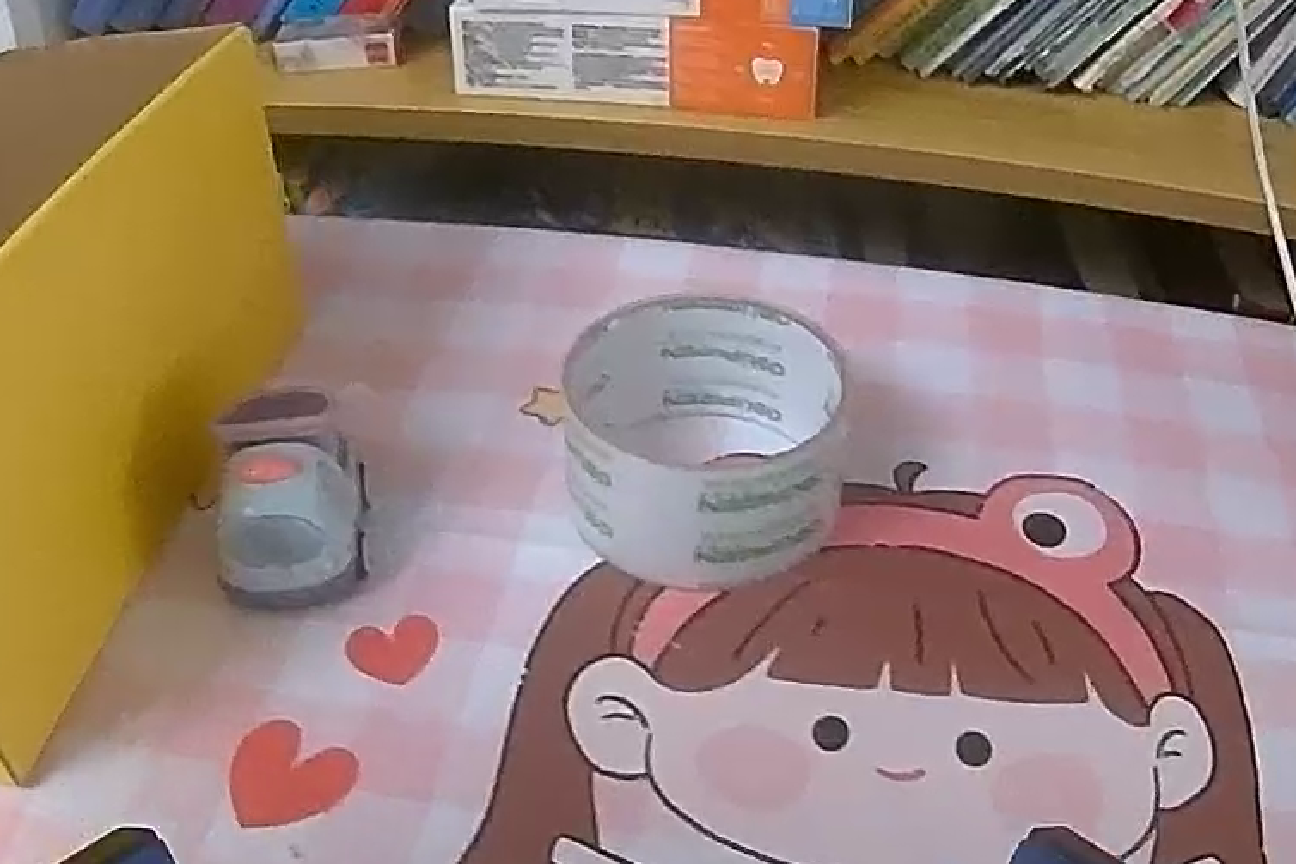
> Would you mind estimating how wide the tape roll at (709,409) is?
A) 74 mm B) 34 mm
A) 74 mm
> How long would a straight line from the tape roll at (709,409) to the yellow cardboard box at (30,261) be?
A) 215 mm B) 137 mm
A) 215 mm
> For the tape roll at (709,409) and the yellow cardboard box at (30,261), which is farther from the camera?
A) the tape roll B) the yellow cardboard box
A) the tape roll
